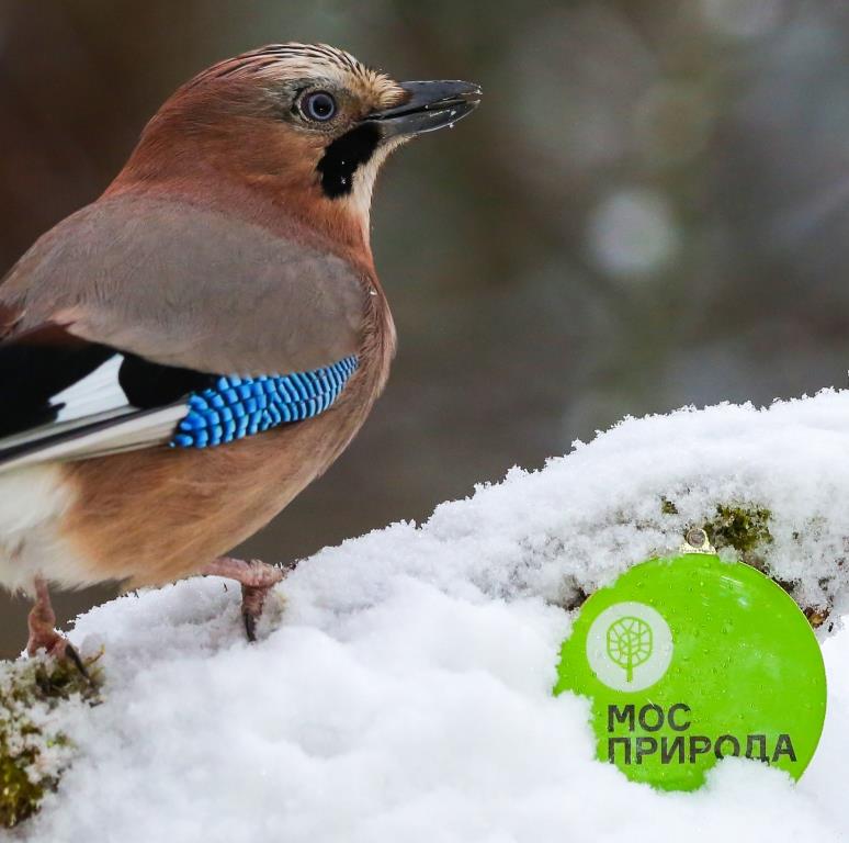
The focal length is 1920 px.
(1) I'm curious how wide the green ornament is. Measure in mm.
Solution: About 58 mm, judging by the image.
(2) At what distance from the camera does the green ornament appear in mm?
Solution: Roughly 417 mm.
